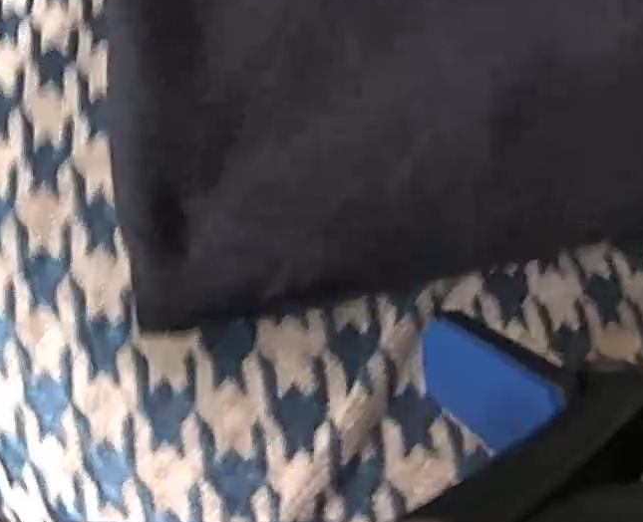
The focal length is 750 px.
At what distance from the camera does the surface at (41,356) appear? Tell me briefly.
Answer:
6.9 inches from the camera.
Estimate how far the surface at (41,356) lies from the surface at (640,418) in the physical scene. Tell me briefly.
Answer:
roughly 5.5 inches
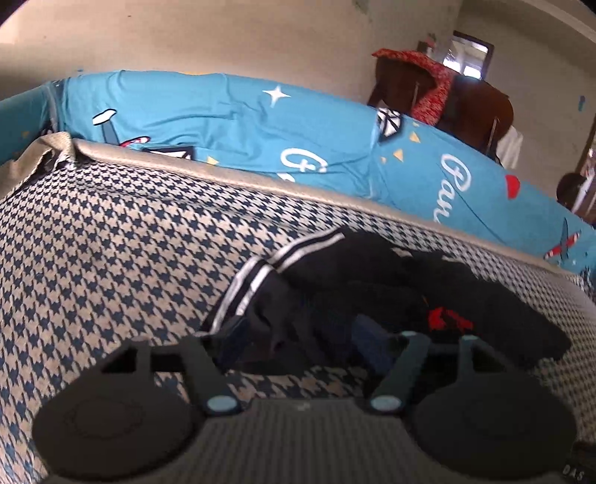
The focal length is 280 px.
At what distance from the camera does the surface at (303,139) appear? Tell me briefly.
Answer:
17.3 inches from the camera.
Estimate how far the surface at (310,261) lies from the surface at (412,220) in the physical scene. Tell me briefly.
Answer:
roughly 10.2 inches
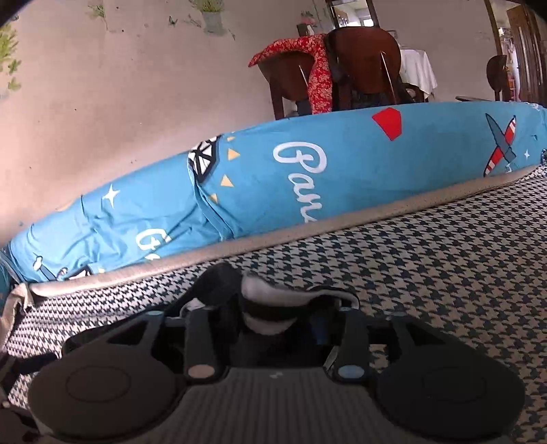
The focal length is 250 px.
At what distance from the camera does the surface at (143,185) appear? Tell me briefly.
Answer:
16.3 inches from the camera.
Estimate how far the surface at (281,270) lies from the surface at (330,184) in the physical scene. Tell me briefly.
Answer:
roughly 6.6 inches
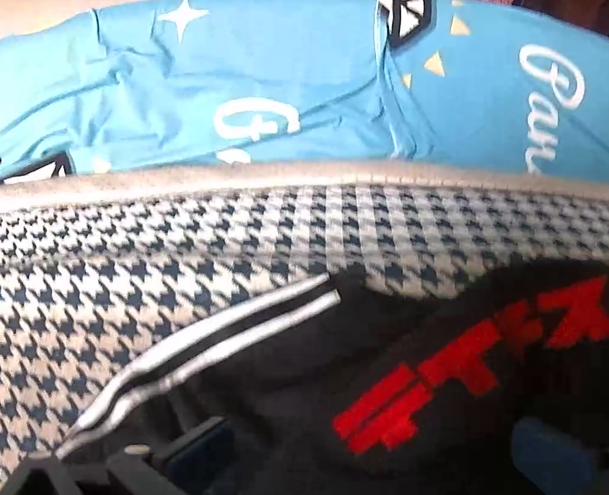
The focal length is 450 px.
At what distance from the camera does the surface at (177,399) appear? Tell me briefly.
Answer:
8.9 inches from the camera.
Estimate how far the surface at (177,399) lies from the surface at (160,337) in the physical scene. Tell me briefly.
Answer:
roughly 2.1 inches
